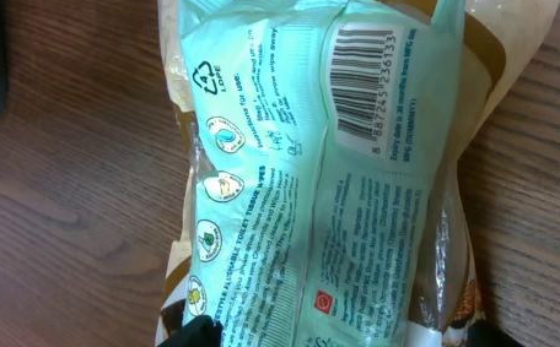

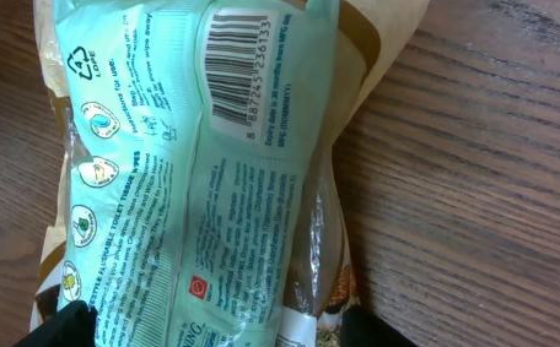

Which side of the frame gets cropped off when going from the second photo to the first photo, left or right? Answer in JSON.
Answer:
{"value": "right"}
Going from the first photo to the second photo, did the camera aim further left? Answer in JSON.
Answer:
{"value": "no"}
